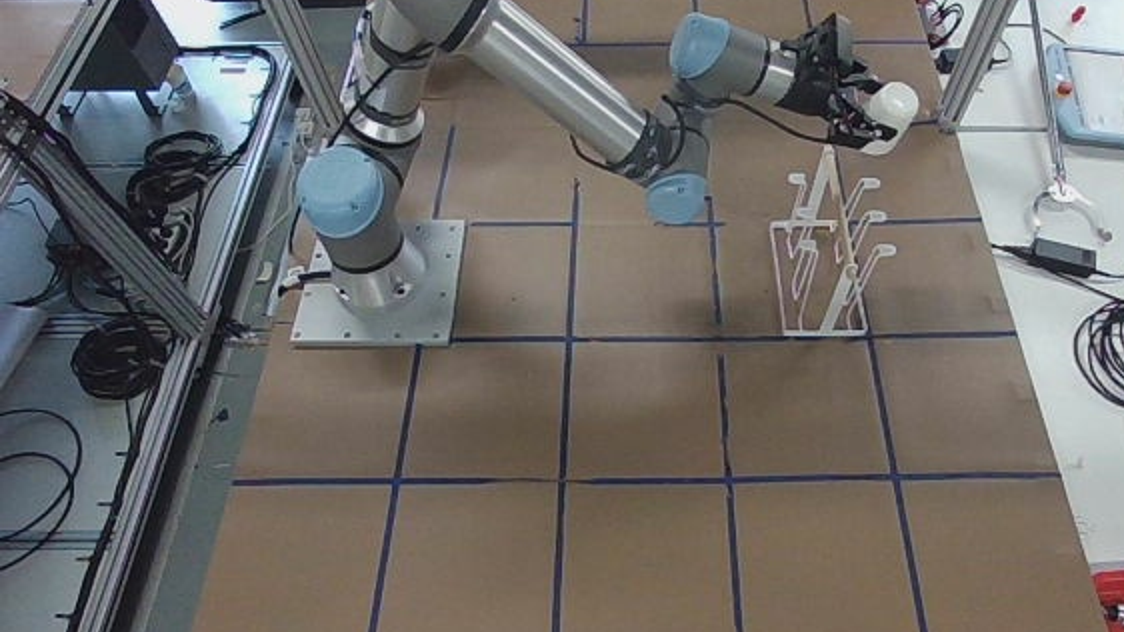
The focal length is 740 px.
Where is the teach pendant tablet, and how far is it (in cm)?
(1101, 99), 152.0 cm
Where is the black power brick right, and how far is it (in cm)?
(1067, 257), 132.2 cm
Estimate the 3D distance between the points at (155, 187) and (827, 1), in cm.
194.5
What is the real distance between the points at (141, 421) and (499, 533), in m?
1.34
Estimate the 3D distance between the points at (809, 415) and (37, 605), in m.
1.73
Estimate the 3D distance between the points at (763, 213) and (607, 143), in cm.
49.8
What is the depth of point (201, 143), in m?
2.31
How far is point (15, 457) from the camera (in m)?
1.79
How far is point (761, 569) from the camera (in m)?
1.00
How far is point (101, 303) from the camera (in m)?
1.99
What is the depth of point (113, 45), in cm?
216.2
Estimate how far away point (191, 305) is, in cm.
193.4
